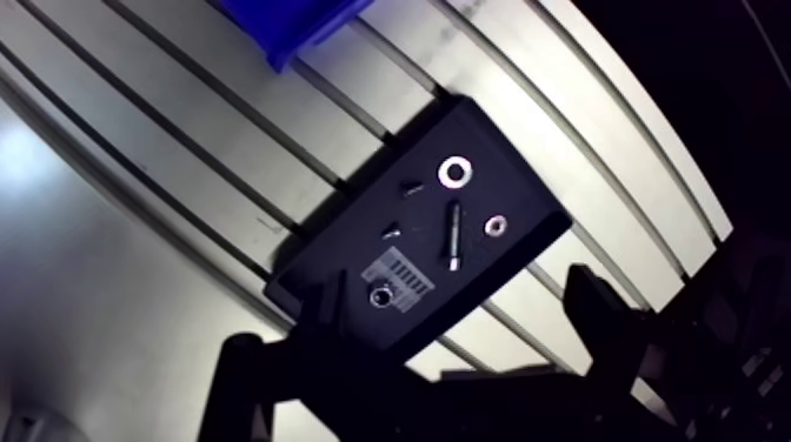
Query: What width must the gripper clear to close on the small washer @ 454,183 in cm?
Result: 2.5 centimeters
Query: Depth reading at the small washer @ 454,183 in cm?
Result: 32.8 centimeters
